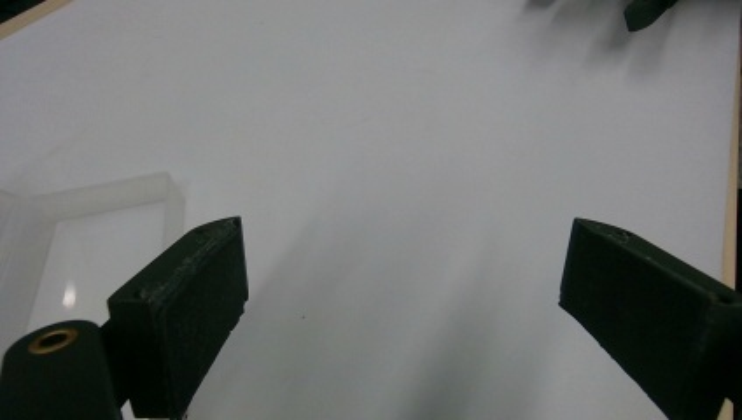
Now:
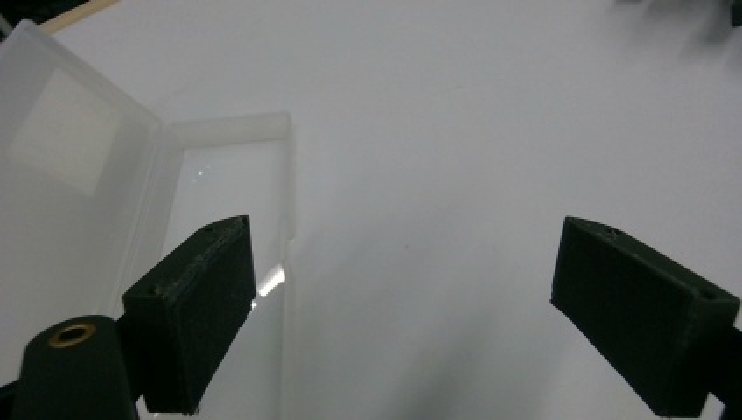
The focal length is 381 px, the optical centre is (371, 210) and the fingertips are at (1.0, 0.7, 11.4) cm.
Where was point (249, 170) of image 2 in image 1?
[130, 237]
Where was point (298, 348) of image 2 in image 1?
out of view
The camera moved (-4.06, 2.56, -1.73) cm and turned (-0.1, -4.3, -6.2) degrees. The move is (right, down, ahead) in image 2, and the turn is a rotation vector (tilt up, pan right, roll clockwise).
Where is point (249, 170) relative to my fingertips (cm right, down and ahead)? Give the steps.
Same point in image 1: (130, 237)
Lens distortion: small
Corrected for the turn = (130, 237) rotated by (0.1, 4.3, 6.2) degrees = (167, 212)
Disparity in x = 167 - 249 = -82 px
Pixels from centre = 167 - 371 = -204 px
Depth = (focal length * move right - pixels from centre * move ahead) / disparity = (381 * (-4.06) - (-204) * (-1.73)) / (-82) = (-1546.86 - 352.92) / (-82) = -1899.78 / (-82) = 23.2 cm
Right of the camera = (x - centre x) * depth / focal length = (249 - 371) * 23.2 / 381 = -7.4 cm
Down from the camera = (y - centre y) * depth / focal length = (170 - 210) * 23.2 / 381 = -2.4 cm
Offset = (right, down, depth) - fingertips = (-7.4, -2.4, 23.2) - (1.0, 0.7, 11.4) = (-8.4, -3.1, 11.8) cm
Would closing now pinch that exact spot? no
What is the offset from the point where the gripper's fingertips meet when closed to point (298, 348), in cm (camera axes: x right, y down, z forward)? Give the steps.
Same point in image 1: out of view, so can't triangulate
Depth by eye ≈ 16.8 cm
Right of the camera = (x - centre x) * depth / focal length = (298 - 371) * 16.8 / 381 = -3.2 cm
Down from the camera = (y - centre y) * depth / focal length = (348 - 210) * 16.8 / 381 = 6.1 cm
Offset = (right, down, depth) - fingertips = (-3.2, 6.1, 16.8) - (1.0, 0.7, 11.4) = (-4.2, 5.4, 5.4) cm
Would closing now pinch that exact spot? no
